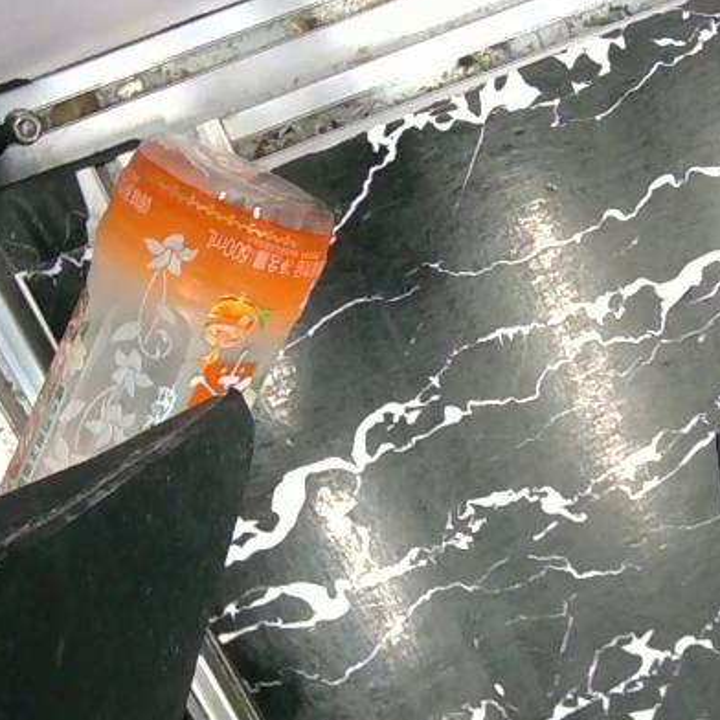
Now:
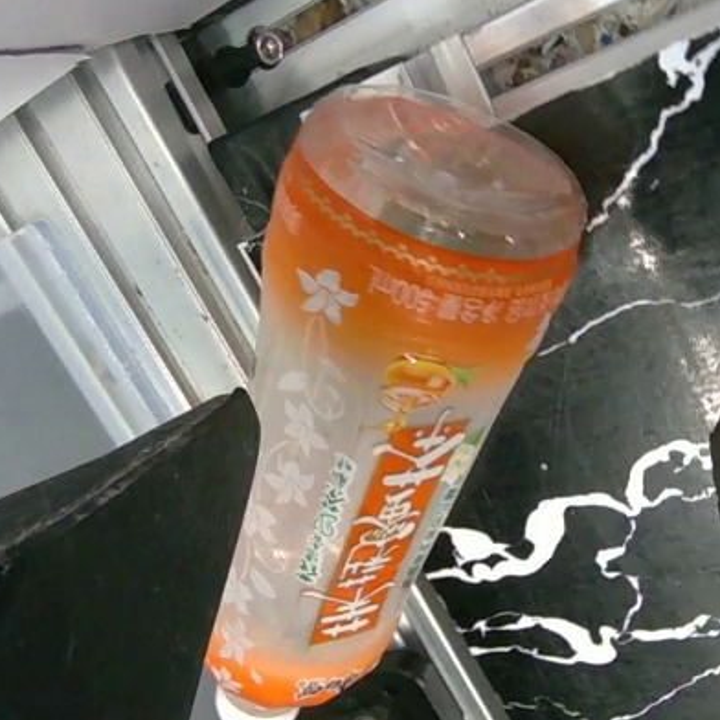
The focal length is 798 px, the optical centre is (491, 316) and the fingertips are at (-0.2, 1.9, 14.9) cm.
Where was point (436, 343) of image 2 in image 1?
[248, 288]
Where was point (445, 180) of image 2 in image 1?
[251, 184]
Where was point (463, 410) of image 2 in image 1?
[255, 352]
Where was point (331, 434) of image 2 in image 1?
[157, 371]
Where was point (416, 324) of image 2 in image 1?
[236, 272]
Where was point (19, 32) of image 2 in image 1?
out of view
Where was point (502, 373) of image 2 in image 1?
[285, 323]
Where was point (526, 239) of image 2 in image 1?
[307, 221]
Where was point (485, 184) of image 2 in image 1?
[274, 192]
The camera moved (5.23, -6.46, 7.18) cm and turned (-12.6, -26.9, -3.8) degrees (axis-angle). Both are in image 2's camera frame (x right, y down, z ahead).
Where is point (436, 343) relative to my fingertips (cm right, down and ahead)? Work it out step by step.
Match in image 1: (248, 288)
Lens distortion: small
With the camera's turn undone = (248, 288) rotated by (12.6, 26.9, 3.8) degrees = (639, 105)
Disparity in y = 105 - 343 = -238 px
Pixels from centre = 105 - 316 = -211 px
Depth = (focal length * move down - pixels from centre * move ahead) / disparity = (798 * (-6.46) - (-211) * 7.18) / (-238) = (-5155.08 - (-1514.98)) / (-238) = -3640.1 / (-238) = 15.3 cm
Right of the camera = (x - centre x) * depth / focal length = (436 - 491) * 15.3 / 798 = -1.1 cm
Down from the camera = (y - centre y) * depth / focal length = (343 - 316) * 15.3 / 798 = 0.5 cm
Offset = (right, down, depth) - fingertips = (-1.1, 0.5, 15.3) - (-0.2, 1.9, 14.9) = (-0.9, -1.4, 0.4) cm
Between the fingers? maybe
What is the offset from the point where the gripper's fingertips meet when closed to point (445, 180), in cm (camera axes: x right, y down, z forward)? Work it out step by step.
Match in image 1: (251, 184)
Lens distortion: small
With the camera's turn undone = (251, 184) rotated by (12.6, 26.9, 3.8) degrees = (648, -7)
Disparity in x = 648 - 445 = 203 px
Pixels from centre = 648 - 491 = 157 px
Depth = (focal length * move right - pixels from centre * move ahead) / disparity = (798 * 5.23 - 157 * 7.18) / 203 = (4173.54 - 1127.26) / 203 = 3046.28 / 203 = 15.0 cm
Right of the camera = (x - centre x) * depth / focal length = (445 - 491) * 15.0 / 798 = -0.9 cm
Down from the camera = (y - centre y) * depth / focal length = (180 - 316) * 15.0 / 798 = -2.6 cm
Offset = (right, down, depth) - fingertips = (-0.9, -2.6, 15.0) - (-0.2, 1.9, 14.9) = (-0.7, -4.5, 0.1) cm
Between the fingers? no
